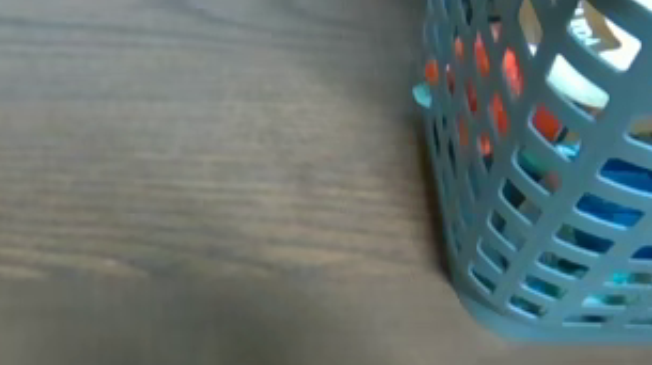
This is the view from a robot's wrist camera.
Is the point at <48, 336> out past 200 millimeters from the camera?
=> Yes
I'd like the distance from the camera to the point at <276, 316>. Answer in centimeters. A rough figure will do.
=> 39
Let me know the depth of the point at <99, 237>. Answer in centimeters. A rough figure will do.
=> 41
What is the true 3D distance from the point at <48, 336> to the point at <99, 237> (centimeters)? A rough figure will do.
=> 7
